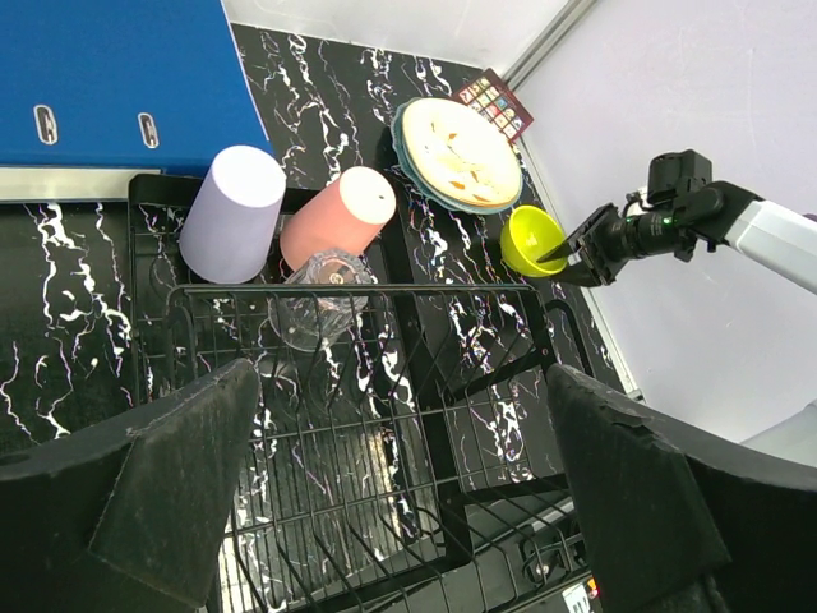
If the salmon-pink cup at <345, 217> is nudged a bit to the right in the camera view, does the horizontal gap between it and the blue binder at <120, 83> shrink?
No.
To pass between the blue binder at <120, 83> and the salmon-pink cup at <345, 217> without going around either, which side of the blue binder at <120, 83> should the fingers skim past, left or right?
Right.
